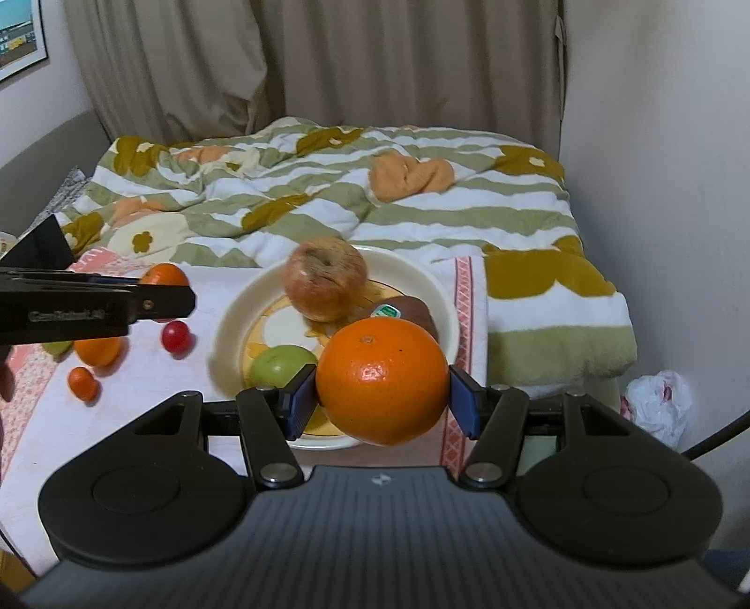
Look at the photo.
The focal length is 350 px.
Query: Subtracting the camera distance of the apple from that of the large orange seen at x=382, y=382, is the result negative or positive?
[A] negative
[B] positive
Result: A
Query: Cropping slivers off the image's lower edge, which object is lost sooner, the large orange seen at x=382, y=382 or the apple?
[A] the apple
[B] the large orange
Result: B
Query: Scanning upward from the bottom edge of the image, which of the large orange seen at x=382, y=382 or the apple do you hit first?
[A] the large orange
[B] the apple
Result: A
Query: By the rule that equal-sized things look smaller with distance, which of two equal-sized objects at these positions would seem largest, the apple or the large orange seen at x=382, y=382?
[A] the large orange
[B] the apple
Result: A
